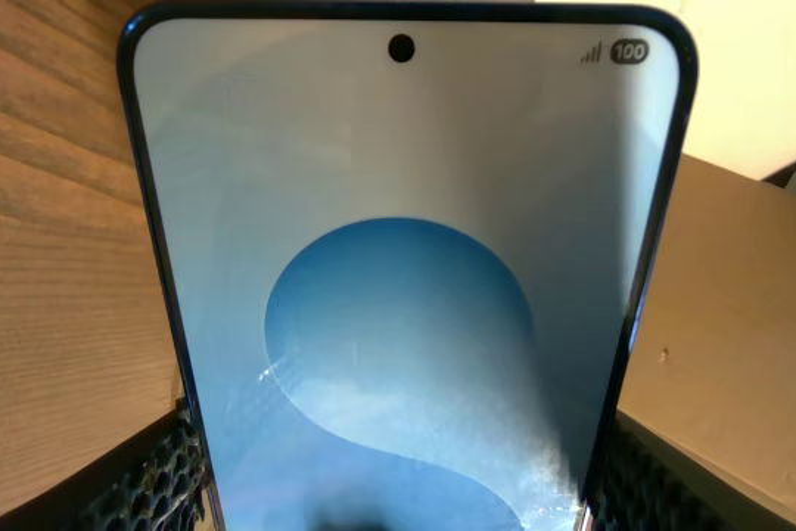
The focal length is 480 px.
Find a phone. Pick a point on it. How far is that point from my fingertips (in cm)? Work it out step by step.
Where the fingertips would meet: at (397, 435), depth ≈ 9.5 cm
Phone: at (409, 155), depth ≈ 6.7 cm
Forward = object depth - fingertip depth = 6.7 - 9.5 = -2.8 cm
Right of the fingertips ≈ 0.2 cm
Down from the fingertips ≈ -4.9 cm
Total distance = sqrt(forward^2 + right^2 + down^2) = sqrt((-2.8)^2 + 0.2^2 + (-4.9)^2) = 5.6 cm
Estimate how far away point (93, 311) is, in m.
0.229
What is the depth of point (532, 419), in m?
0.083
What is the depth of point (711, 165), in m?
0.727
